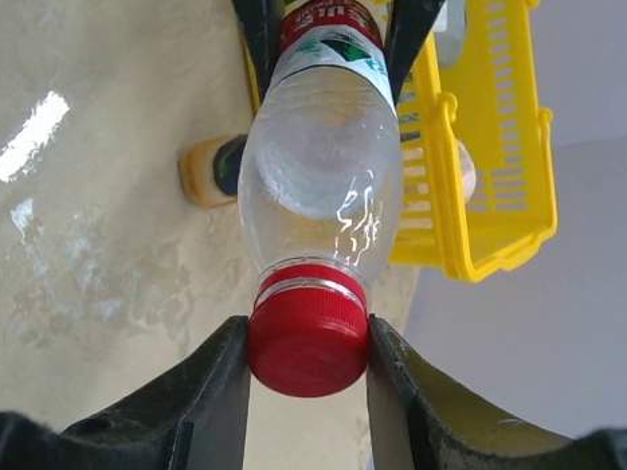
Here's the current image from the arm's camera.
the camera and the red bottle cap at (305, 340) less than 20 cm apart? Return JSON.
Answer:
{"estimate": true}
The spot at pixel (367, 253) from the red bottle cap at (305, 340), distance in cm? Return JSON.
Answer:
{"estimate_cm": 4.0}
Next: depth of the spot at pixel (228, 309) minus depth of the spot at pixel (151, 301). Answer in cm. Return JSON.
Answer:
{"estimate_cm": 7.3}
Now find how far the spot at pixel (330, 383) is from the spot at pixel (228, 309). Answer in cm. Return JSON.
Answer:
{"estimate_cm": 42.9}
